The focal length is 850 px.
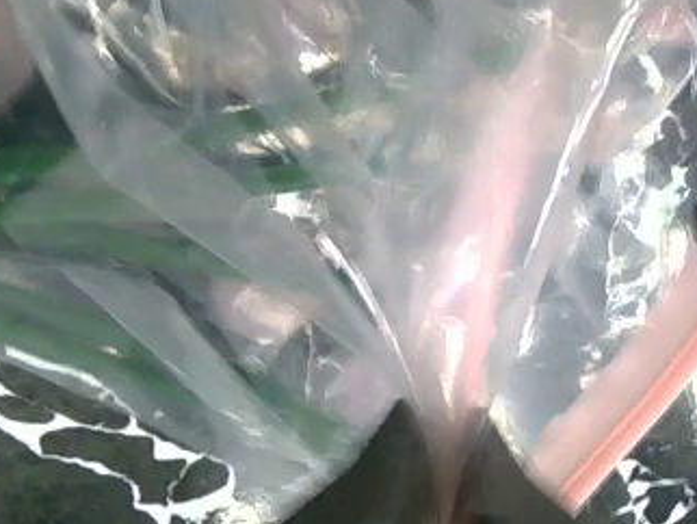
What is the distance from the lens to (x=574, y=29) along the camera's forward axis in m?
0.210

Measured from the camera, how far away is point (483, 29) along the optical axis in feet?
0.665

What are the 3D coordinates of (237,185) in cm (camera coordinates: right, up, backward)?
(-2.5, 1.7, -19.7)

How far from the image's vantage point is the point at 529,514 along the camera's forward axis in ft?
0.292

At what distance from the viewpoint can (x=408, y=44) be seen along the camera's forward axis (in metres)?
0.199

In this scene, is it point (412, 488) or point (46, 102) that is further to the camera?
point (46, 102)

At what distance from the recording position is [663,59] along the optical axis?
0.725 feet

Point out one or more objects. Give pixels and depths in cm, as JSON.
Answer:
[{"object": "bag", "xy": [304, 109], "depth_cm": 19.6}]

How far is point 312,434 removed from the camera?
0.234 m

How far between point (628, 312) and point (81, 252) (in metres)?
0.158

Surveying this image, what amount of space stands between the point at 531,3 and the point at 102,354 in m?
0.132

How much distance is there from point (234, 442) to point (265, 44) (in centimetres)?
10.5

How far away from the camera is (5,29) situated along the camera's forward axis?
17.2cm

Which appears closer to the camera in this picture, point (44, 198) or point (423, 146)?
point (44, 198)

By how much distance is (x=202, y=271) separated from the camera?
0.669 ft

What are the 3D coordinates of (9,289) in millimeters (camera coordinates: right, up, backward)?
(-73, -6, -193)

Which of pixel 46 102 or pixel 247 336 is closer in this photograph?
pixel 46 102
